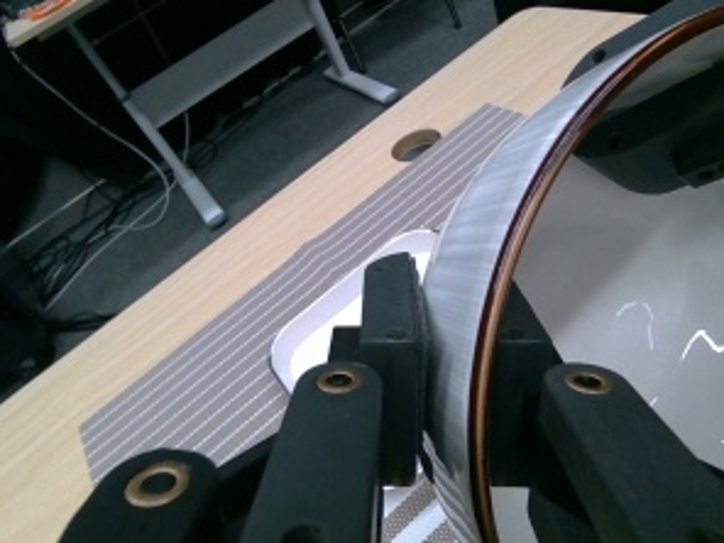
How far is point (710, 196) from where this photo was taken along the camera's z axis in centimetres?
12.7

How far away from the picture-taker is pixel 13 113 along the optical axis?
5.924 feet

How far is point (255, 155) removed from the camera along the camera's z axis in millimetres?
2056

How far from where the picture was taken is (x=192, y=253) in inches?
69.07

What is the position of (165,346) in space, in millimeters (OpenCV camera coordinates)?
(-163, 62, 447)

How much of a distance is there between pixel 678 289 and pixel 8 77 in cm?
209.2

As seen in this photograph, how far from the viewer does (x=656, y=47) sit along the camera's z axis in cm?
8.0

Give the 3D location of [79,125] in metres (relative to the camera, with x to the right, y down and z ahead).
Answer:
(-0.992, -0.512, 1.908)

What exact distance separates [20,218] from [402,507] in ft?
7.342

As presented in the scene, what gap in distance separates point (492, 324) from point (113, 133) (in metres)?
2.134

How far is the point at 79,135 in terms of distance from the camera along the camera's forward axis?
1.935m

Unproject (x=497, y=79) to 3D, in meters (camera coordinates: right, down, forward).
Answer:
(0.137, -0.194, 0.529)

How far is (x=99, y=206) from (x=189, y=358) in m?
2.016

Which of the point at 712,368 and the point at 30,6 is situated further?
the point at 30,6

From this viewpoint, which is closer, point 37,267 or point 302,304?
point 302,304

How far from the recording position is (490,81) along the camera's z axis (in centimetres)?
53.2

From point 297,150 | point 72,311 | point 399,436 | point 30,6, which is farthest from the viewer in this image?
point 297,150

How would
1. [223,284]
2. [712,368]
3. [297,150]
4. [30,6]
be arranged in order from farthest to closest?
[297,150] → [30,6] → [223,284] → [712,368]

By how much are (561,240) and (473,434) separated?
0.079 m

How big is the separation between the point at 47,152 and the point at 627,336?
2243 mm

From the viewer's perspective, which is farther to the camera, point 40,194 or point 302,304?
point 40,194

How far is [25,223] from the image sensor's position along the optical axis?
207.6 centimetres

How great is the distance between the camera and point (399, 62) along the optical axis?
214.1 cm
